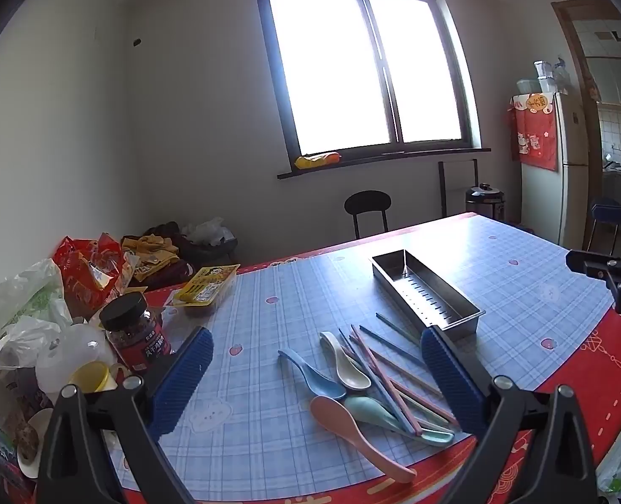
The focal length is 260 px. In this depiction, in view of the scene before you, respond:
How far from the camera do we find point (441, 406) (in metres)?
0.236

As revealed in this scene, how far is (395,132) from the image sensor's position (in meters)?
1.512

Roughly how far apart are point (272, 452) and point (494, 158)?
2.180 metres

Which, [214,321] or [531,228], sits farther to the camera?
[531,228]

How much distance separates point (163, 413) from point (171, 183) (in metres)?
1.493

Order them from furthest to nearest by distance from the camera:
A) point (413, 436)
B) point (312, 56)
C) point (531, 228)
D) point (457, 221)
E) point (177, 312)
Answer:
point (531, 228) → point (312, 56) → point (457, 221) → point (177, 312) → point (413, 436)

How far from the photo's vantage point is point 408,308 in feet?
1.290

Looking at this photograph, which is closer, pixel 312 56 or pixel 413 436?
pixel 413 436

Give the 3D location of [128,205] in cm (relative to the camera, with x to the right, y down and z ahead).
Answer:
(-89.8, -23.2, 103.9)

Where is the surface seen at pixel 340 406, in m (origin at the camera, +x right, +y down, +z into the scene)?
(0.033, 0.172, 0.249)

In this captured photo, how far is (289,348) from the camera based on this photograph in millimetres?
400

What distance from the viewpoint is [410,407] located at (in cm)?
24.9

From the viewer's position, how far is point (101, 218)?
804 millimetres

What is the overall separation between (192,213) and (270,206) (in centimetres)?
44.6

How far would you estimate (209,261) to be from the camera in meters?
1.134

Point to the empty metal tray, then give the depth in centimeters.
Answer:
(428,292), 46.0 centimeters

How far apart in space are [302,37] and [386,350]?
1729 millimetres

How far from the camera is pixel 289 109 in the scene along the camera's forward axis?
133.0 cm
